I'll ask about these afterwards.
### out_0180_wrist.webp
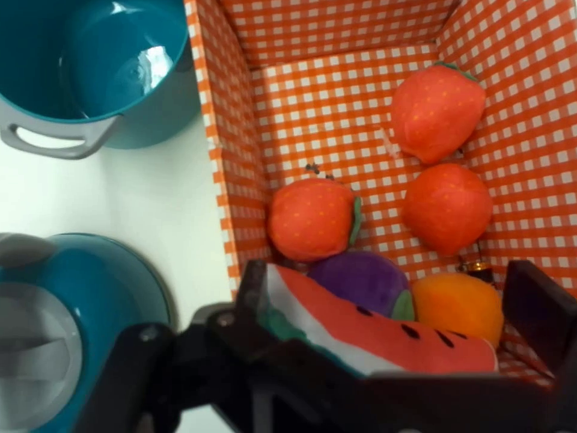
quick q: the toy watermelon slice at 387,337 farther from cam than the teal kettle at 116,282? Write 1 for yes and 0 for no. 0
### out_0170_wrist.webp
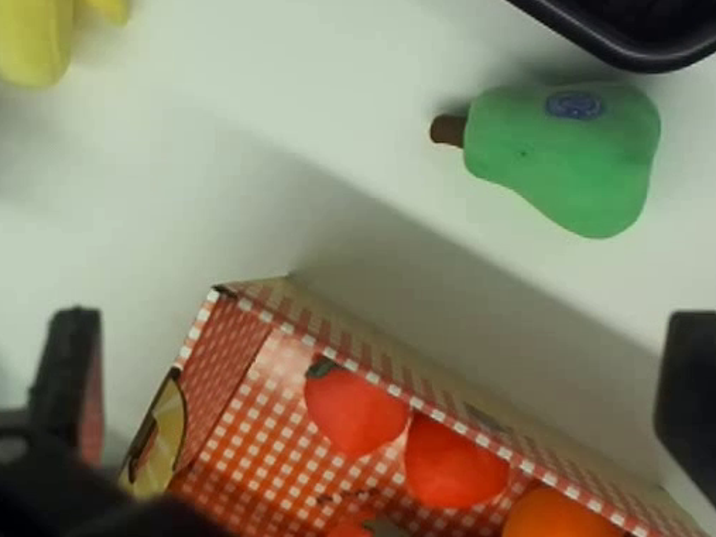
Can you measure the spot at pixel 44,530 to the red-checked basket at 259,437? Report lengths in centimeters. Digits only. 48.8
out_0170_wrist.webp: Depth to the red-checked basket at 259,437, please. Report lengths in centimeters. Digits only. 58.0
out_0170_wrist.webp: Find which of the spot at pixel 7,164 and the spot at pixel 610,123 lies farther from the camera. spot at pixel 7,164
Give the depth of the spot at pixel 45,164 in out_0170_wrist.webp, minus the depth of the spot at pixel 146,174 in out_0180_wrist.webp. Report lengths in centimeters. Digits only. 25.4
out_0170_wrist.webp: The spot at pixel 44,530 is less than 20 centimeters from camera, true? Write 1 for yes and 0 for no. 1
